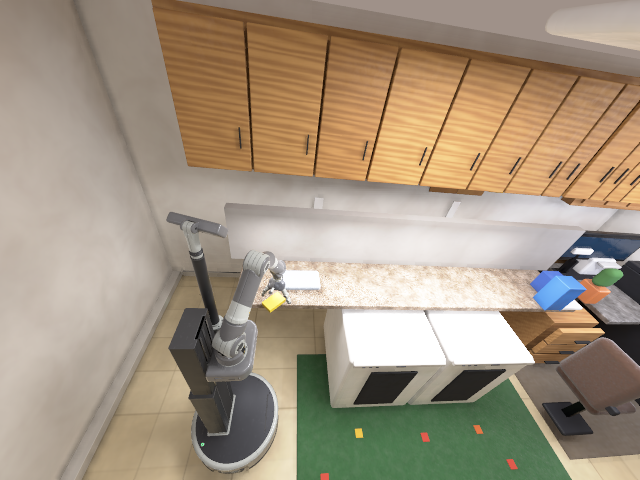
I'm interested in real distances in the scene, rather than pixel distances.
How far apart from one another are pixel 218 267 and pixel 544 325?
346.8 cm

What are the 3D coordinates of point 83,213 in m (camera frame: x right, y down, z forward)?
(-1.586, -0.178, 1.634)

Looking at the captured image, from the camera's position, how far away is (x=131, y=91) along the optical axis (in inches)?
70.57

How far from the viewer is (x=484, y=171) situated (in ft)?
6.441

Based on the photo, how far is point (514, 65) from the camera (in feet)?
4.985

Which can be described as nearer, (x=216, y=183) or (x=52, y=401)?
(x=52, y=401)

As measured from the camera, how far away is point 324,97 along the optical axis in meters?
1.555

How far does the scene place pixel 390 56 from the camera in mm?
1443

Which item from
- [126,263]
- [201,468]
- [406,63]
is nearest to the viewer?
[406,63]

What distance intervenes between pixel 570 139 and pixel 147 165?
3424 mm

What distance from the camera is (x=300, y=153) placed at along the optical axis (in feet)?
5.800

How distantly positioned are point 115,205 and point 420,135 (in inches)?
94.31

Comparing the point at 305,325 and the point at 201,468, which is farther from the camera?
the point at 305,325

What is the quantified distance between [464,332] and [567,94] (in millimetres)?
1796

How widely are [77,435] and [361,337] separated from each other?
206.7 cm

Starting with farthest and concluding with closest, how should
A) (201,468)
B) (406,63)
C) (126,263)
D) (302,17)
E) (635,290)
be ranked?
(635,290), (126,263), (201,468), (302,17), (406,63)

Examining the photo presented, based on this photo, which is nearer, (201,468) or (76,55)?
(76,55)

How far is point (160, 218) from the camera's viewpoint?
2.485 meters

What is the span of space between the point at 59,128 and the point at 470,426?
368.6 centimetres

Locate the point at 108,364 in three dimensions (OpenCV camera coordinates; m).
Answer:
(-1.685, 0.992, 1.942)

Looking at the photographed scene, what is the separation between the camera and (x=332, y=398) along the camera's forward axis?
203.3cm

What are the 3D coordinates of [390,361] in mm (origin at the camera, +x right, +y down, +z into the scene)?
(461, 795, 1594)

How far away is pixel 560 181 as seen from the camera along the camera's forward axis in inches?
81.62
